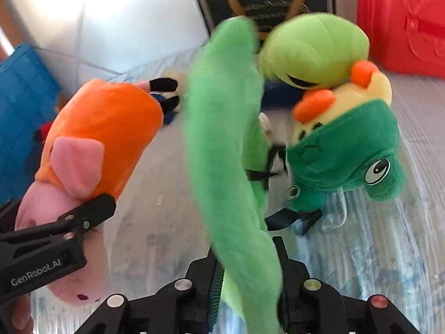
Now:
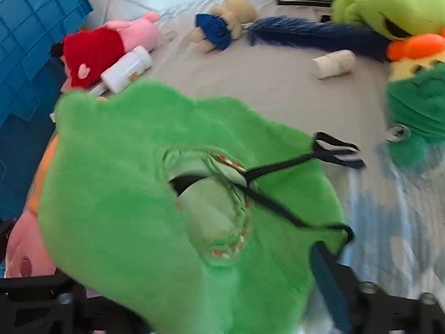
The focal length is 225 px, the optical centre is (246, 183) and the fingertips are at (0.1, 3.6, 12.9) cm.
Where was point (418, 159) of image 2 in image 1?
[316, 209]
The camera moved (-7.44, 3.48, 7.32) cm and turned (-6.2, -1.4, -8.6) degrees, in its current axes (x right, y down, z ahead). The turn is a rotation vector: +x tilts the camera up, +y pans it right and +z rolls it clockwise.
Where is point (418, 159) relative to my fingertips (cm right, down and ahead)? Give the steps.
In image 1: (316, 209)
Lens distortion: too large to triangulate
Depth by eye ≈ 15.6 cm
Right of the camera ≈ 15.3 cm
Down from the camera ≈ -2.1 cm
Offset = (right, down, depth) − fingertips = (15.3, -2.1, 15.6) − (0.1, 3.6, 12.9) = (15.2, -5.7, 2.7) cm
Between the fingers? no
